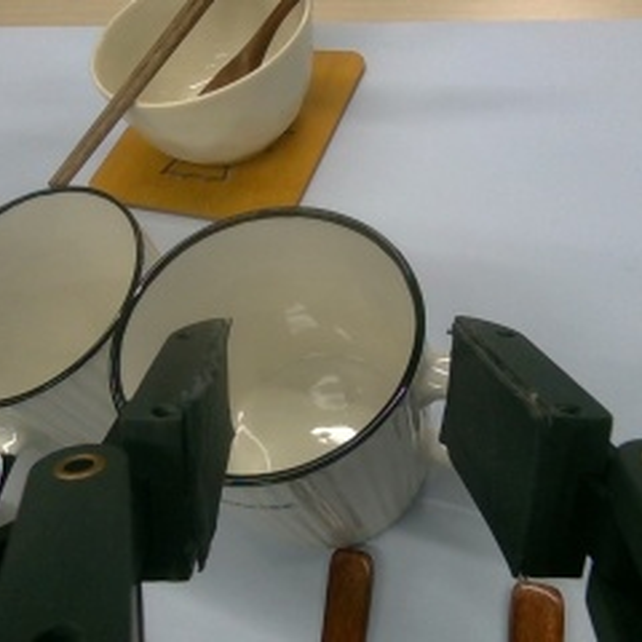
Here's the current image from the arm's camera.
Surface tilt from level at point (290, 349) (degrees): 84
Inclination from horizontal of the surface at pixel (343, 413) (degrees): 10
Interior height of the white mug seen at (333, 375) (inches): 3.6
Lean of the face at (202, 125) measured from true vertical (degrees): 11
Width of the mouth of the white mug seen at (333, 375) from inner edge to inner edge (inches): 3.3
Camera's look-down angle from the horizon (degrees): 57
